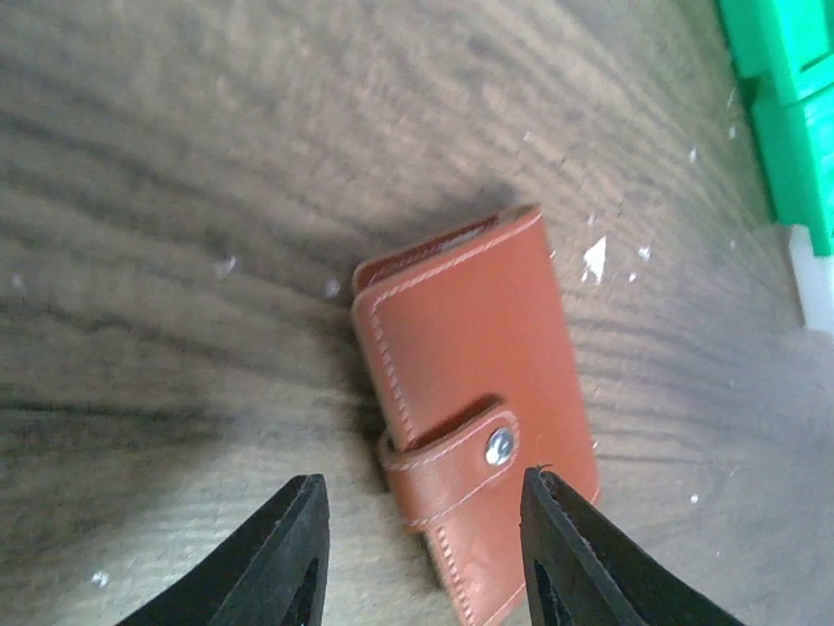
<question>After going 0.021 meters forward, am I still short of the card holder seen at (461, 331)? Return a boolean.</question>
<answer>true</answer>
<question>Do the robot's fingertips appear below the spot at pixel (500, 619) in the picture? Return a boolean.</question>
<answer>false</answer>
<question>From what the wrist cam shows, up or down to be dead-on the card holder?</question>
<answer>up</answer>
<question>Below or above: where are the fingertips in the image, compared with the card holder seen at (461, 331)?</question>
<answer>below</answer>
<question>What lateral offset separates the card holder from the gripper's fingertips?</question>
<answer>right by 0.009 meters</answer>
